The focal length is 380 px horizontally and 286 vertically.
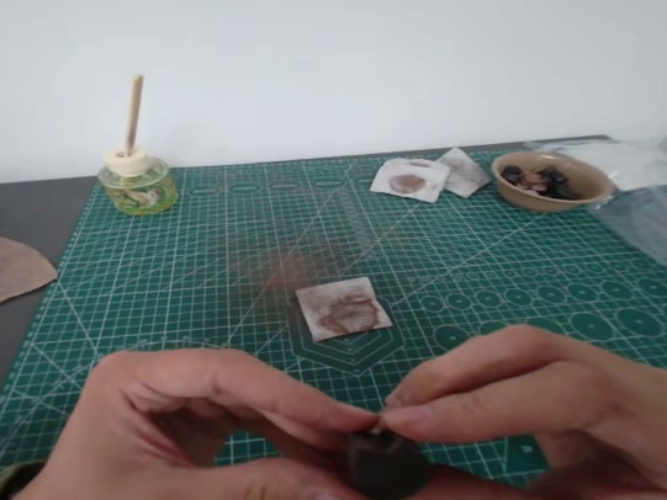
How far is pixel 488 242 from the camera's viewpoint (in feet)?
1.309

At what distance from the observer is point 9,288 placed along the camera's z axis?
31.0 cm

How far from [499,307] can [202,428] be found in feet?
0.861

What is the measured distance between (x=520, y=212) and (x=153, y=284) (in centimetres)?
38.8

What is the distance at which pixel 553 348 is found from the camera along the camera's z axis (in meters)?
0.121

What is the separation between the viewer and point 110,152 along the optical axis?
1.134 ft

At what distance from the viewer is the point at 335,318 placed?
0.316 meters

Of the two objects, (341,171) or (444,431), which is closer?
(444,431)

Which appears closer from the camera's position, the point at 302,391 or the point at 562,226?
the point at 302,391

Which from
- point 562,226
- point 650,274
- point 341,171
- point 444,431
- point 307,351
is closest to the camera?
point 444,431

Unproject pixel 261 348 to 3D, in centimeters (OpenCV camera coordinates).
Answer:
(-5.6, 9.8, 29.4)

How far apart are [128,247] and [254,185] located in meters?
0.170

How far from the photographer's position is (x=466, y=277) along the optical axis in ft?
1.186

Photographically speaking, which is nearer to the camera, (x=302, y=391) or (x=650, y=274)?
(x=302, y=391)

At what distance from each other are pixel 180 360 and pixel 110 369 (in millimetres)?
29

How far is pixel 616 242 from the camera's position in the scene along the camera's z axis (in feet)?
1.356

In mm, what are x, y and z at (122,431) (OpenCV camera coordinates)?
(-71, 80, 126)

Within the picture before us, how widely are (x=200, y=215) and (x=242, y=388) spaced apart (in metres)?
0.315

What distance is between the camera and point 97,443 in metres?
0.124

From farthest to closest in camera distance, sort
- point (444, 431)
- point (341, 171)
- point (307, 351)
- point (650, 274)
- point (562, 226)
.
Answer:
1. point (341, 171)
2. point (562, 226)
3. point (650, 274)
4. point (307, 351)
5. point (444, 431)

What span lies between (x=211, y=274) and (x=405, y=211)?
22.4cm

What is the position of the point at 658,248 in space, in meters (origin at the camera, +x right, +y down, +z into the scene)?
(0.290, -0.005, 0.387)

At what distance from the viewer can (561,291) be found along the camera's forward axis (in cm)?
35.8
